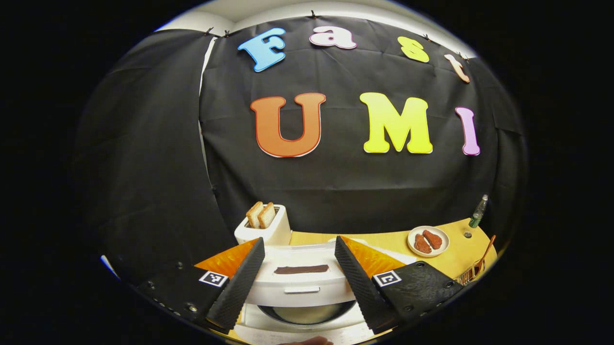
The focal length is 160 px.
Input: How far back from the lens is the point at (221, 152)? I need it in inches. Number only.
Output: 24.4
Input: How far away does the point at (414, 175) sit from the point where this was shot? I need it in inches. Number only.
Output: 22.6
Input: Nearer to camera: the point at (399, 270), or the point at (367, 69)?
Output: point at (399, 270)
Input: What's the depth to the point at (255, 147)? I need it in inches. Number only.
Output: 24.6
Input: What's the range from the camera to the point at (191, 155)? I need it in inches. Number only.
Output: 21.1
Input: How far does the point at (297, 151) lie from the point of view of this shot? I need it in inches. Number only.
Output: 24.5
